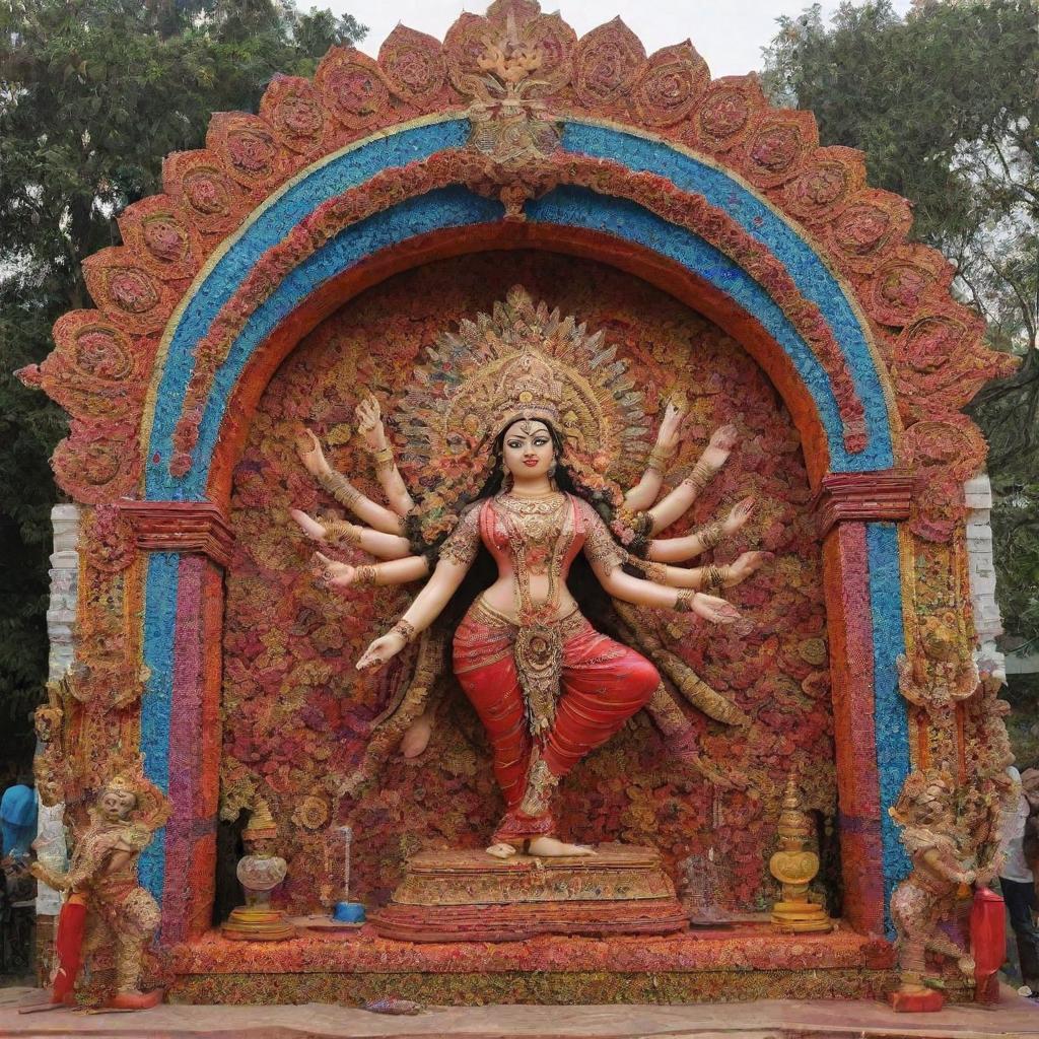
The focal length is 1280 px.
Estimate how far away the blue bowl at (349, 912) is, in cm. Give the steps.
Opposite edges: (332, 914), (366, 914)
Actual size ≈ 17.3 cm
Size in pixels = 366 − 332 = 34 px
Depth = focal length × actual size ÷ size in pixels = 1280 × 17.3 ÷ 34 = 651.3 cm
